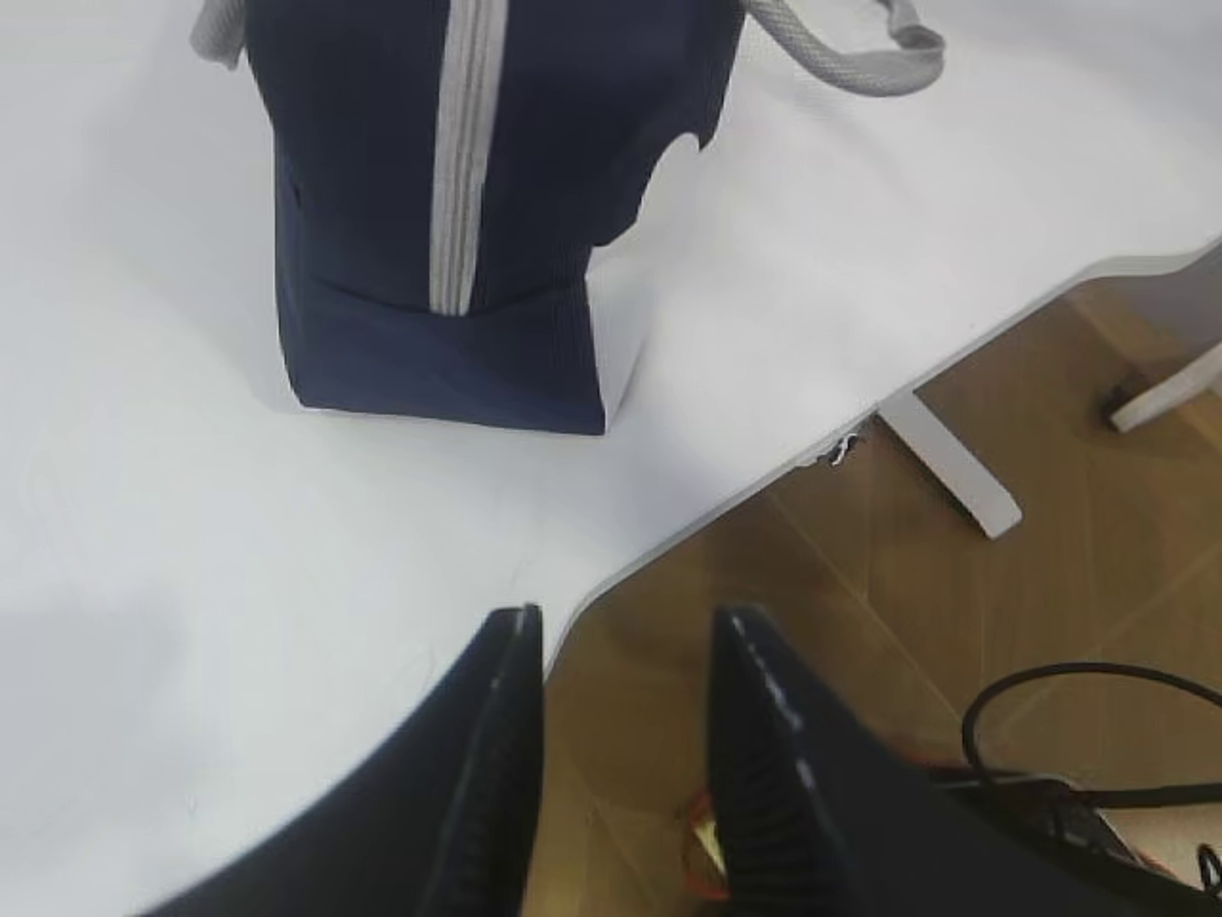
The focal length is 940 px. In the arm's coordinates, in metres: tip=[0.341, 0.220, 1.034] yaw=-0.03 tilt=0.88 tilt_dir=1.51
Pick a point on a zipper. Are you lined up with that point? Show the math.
Zipper: pixel (472, 56)
Going straight down, the gripper lands at: (589, 859)
Error right in the image ≈ -0.038 m
Error up in the image ≈ 0.175 m
Image right, in the arm's axes = (cos(yaw), sin(yaw)) = (cos(-0.03), sin(-0.03)) = (1.000, -0.030)
Image up, in the arm's axes = (-sin(yaw), cos(yaw)) = (0.030, 1.000)
Move = error right × image right + error up × image up = -0.038 × (1.000, -0.030) + 0.175 × (0.030, 1.000) = (-0.033, 0.176) m
New position = tip + move = (0.341, 0.220) + (-0.033, 0.176) = (0.308, 0.396) m
Distance to move = √((-0.033)² + 0.176²) = 0.179 m
Lined up (within 0.02 m)? 0.179 ≥ 0.02, so no
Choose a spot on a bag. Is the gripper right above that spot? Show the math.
Bag: pixel (468, 144)
Going straight down, the gripper lands at: (589, 859)
Error right in the image ≈ -0.041 m
Error up in the image ≈ 0.167 m
Image right, in the arm's axes = (cos(yaw), sin(yaw)) = (cos(-0.03), sin(-0.03)) = (1.000, -0.030)
Image up, in the arm's axes = (-sin(yaw), cos(yaw)) = (0.030, 1.000)
Move = error right × image right + error up × image up = -0.041 × (1.000, -0.030) + 0.167 × (0.030, 1.000) = (-0.036, 0.168) m
New position = tip + move = (0.341, 0.220) + (-0.036, 0.168) = (0.305, 0.388) m
Distance to move = √((-0.036)² + 0.168²) = 0.172 m
Lined up (within 0.02 m)? 0.172 ≥ 0.02, so no
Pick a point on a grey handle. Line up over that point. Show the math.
Grey handle: pixel (902, 71)
Going straight down, the gripper lands at: (589, 859)
Error right in the image ≈ 0.101 m
Error up in the image ≈ 0.238 m
Image right, in the arm's axes = (cos(yaw), sin(yaw)) = (cos(-0.03), sin(-0.03)) = (1.000, -0.030)
Image up, in the arm's axes = (-sin(yaw), cos(yaw)) = (0.030, 1.000)
Move = error right × image right + error up × image up = 0.101 × (1.000, -0.030) + 0.238 × (0.030, 1.000) = (0.108, 0.235) m
New position = tip + move = (0.341, 0.220) + (0.108, 0.235) = (0.449, 0.455) m
Distance to move = √(0.108² + 0.235²) = 0.259 m
Lined up before moving (within 0.02 m)? 0.259 ≥ 0.02, so no
